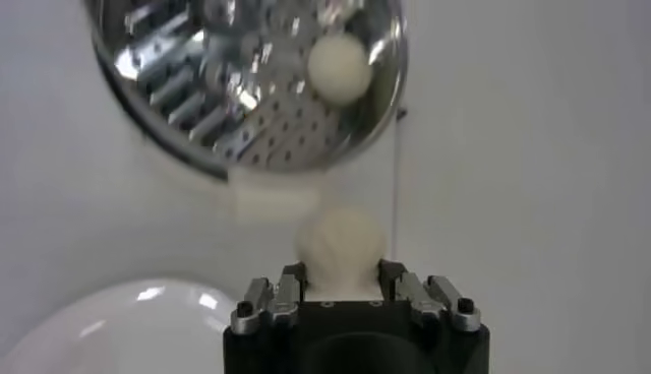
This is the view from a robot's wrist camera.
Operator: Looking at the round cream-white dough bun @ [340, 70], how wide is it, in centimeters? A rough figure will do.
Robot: About 7 centimeters, judging by the image.
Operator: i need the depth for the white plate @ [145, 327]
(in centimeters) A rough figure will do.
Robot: It's about 40 centimeters away.
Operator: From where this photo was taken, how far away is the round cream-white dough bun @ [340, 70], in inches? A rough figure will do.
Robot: I'd say 14 inches.
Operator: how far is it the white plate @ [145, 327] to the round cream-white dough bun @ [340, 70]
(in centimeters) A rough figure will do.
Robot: My estimate is 38 centimeters.
